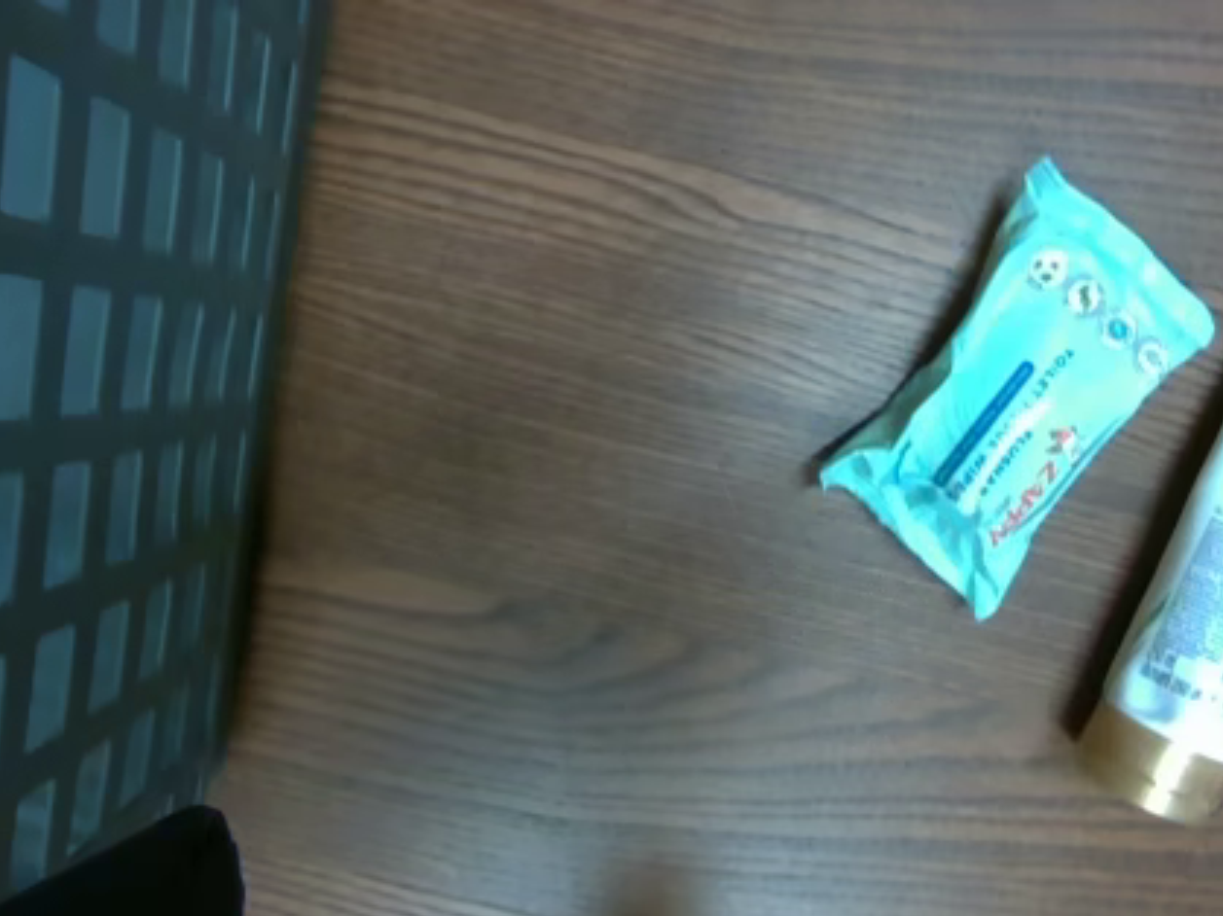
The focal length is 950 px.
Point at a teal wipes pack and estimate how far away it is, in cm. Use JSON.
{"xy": [961, 465], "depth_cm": 31.0}
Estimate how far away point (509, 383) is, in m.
0.337
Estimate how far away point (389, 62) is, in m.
0.320
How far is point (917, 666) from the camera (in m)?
0.353
